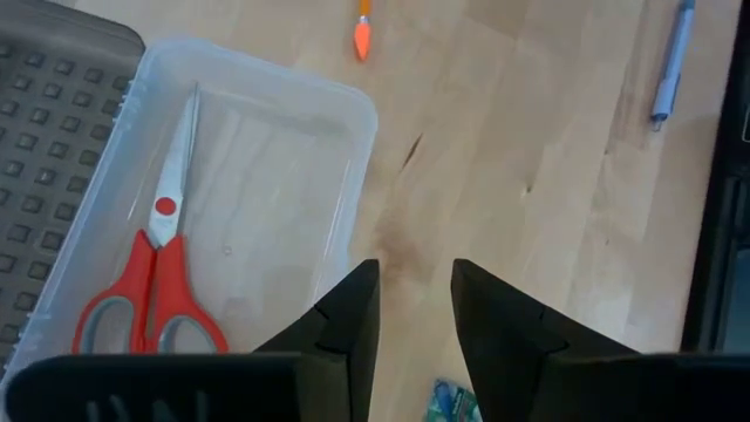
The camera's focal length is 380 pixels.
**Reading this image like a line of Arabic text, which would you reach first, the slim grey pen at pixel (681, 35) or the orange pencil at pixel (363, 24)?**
the slim grey pen

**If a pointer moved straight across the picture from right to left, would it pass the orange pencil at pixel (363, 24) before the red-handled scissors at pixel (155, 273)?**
yes

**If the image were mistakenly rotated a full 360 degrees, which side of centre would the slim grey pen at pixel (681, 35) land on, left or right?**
right

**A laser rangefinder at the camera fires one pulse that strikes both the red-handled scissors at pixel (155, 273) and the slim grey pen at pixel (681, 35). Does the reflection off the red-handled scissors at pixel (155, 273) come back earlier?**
yes

